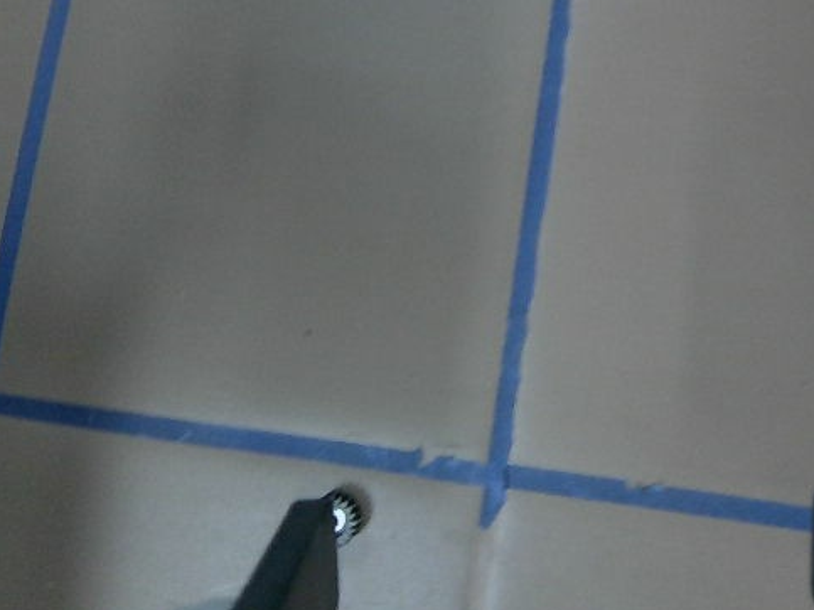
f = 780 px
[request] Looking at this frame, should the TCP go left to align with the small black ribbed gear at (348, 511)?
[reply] yes
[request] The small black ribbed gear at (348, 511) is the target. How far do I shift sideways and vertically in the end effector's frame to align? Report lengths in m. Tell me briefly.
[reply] Shift 0.082 metres left and 0.078 metres down.
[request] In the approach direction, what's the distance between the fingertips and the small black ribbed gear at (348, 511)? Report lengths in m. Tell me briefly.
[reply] Still 0.168 metres.
